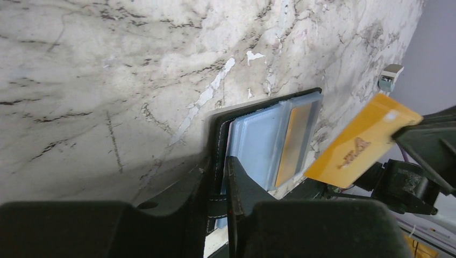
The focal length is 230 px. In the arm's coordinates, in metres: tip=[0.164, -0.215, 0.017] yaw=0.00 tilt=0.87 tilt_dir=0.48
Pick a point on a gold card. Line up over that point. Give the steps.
Gold card: at (363, 142)
Spot straight below the gripper: (215, 159)
Error right in the image: about 0.099 m
Error up in the image: about -0.005 m, after correcting for the viewing angle (in raw pixels, the point is above the landing spot)
Image right, in the arm's axes = (cos(yaw), sin(yaw)) = (cos(0.00), sin(0.00)) = (1.000, 0.000)
Image up, in the arm's axes = (-sin(yaw), cos(yaw)) = (0.000, 1.000)
Move = error right * image right + error up * image up = 0.099 * (1.000, 0.000) + (-0.005) * (0.000, 1.000) = (0.099, -0.005) m
Goal = tip + move = (0.164, -0.215) + (0.099, -0.005) = (0.263, -0.220) m
Length of the move = sqrt(0.099^2 + (-0.005)^2) = 0.099 m
Lined up before the move (within 0.02 m)? 0.099 >= 0.02, so no
